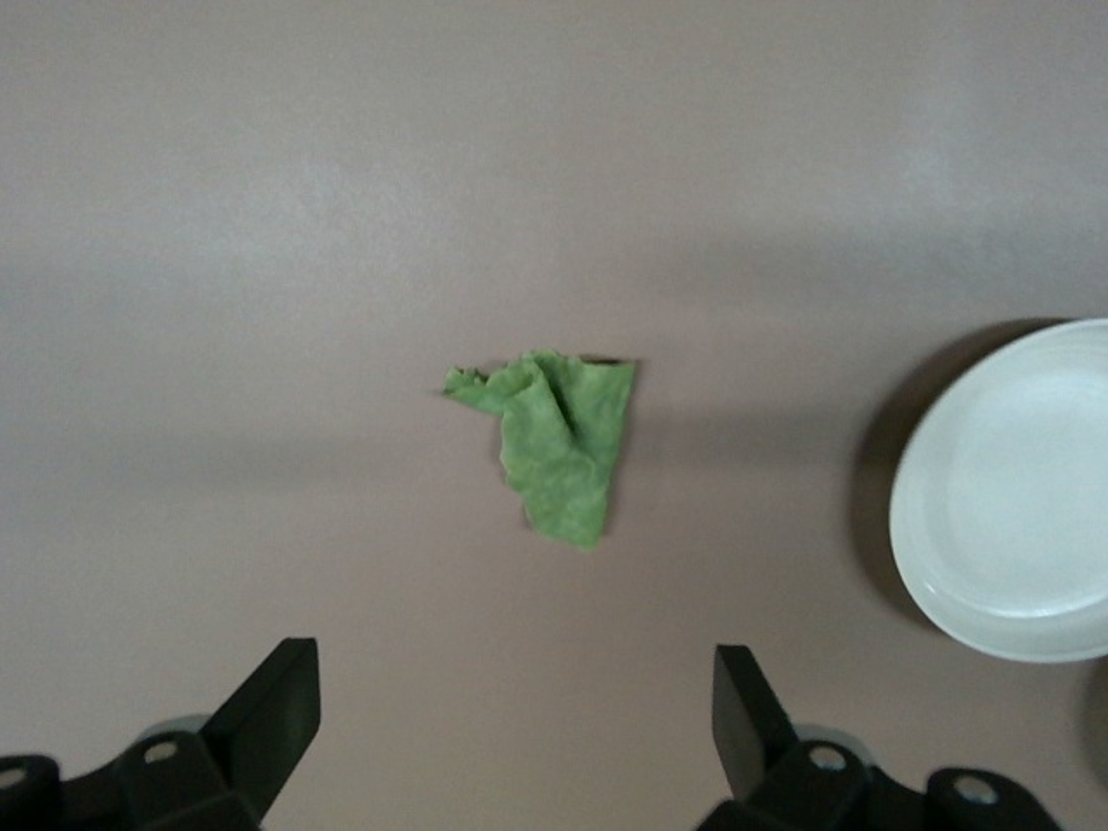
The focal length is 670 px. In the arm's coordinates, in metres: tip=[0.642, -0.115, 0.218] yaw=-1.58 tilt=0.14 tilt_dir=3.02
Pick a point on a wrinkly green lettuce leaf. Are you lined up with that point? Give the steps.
Wrinkly green lettuce leaf: pixel (560, 405)
Spot straight below the gripper: (546, 452)
Offset right in the image ≈ 0.008 m
Offset up in the image ≈ 0.025 m
Image right, in the arm's axes = (cos(yaw), sin(yaw)) = (cos(-1.58), sin(-1.58)) = (-0.009, -1.000)
Image up, in the arm's axes = (-sin(yaw), cos(yaw)) = (1.000, -0.009)
Move = offset right * image right + offset up * image up = 0.008 * (-0.009, -1.000) + 0.025 * (1.000, -0.009) = (0.025, -0.008) m
New position = tip + move = (0.642, -0.115) + (0.025, -0.008) = (0.667, -0.123) m
Length of the move = sqrt(0.025^2 + (-0.008)^2) = 0.026 m
Lined up (within 0.02 m)? 0.026 >= 0.02, so no
